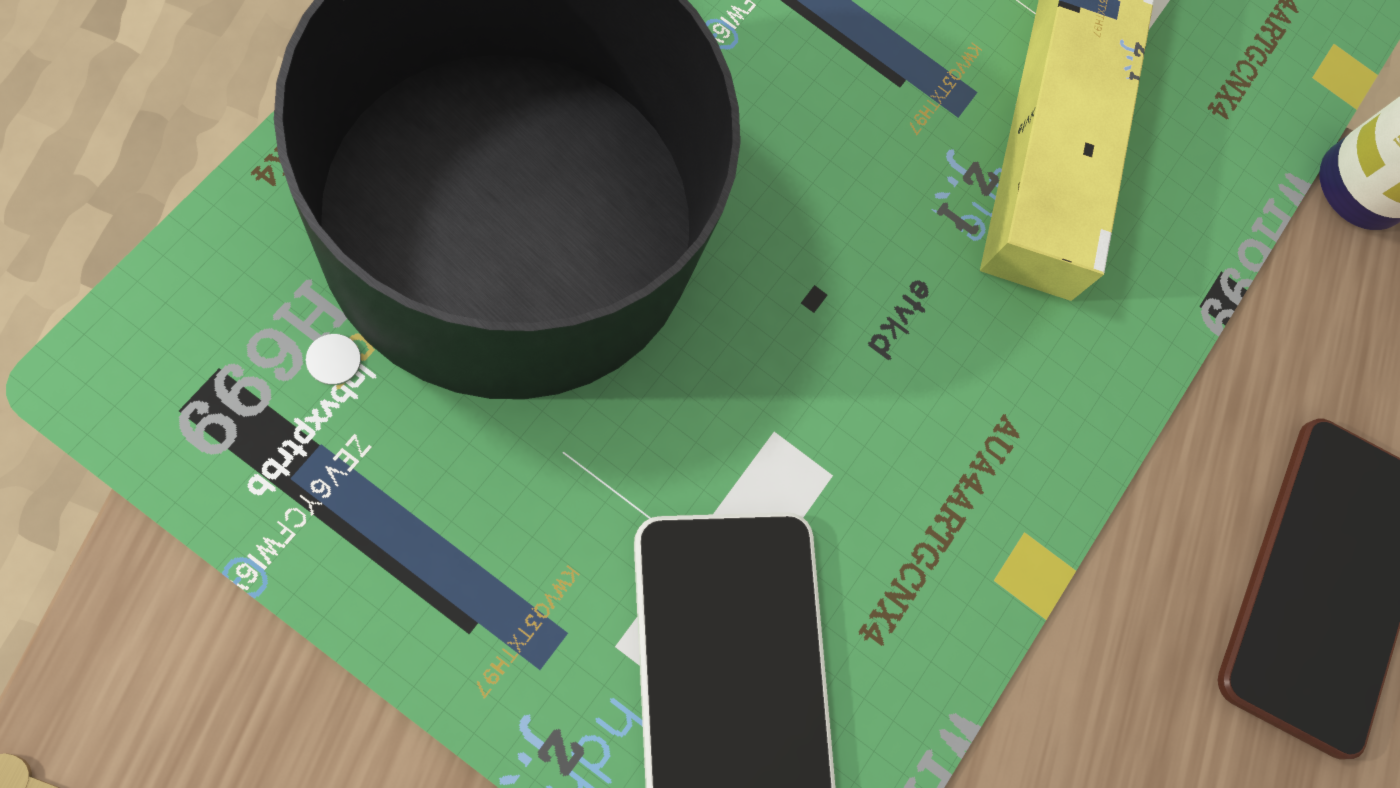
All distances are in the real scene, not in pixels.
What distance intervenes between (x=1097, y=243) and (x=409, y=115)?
0.310 m

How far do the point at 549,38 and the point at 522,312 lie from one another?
0.124 m

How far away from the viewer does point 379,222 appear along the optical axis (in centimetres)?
54.0

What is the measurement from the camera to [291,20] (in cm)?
132.2

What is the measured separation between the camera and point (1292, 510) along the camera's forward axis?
1.870 ft

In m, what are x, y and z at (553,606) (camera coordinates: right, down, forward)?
(-0.059, 0.086, 0.510)

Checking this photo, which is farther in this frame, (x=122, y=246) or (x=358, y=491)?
(x=122, y=246)

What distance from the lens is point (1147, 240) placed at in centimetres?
60.4

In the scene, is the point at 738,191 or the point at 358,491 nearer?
the point at 358,491

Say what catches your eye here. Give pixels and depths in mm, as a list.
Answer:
- pot (507,177): 556 mm

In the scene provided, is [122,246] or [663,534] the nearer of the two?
[663,534]

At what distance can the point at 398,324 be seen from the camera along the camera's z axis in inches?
18.30

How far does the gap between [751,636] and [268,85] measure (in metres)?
1.003

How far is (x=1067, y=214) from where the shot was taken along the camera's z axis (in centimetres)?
56.1

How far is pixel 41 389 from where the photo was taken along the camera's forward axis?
50.2cm

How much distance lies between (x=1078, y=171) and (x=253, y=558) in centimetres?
39.0

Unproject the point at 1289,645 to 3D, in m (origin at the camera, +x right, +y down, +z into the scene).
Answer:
(0.258, 0.110, 0.551)

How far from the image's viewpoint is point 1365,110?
151.5 centimetres
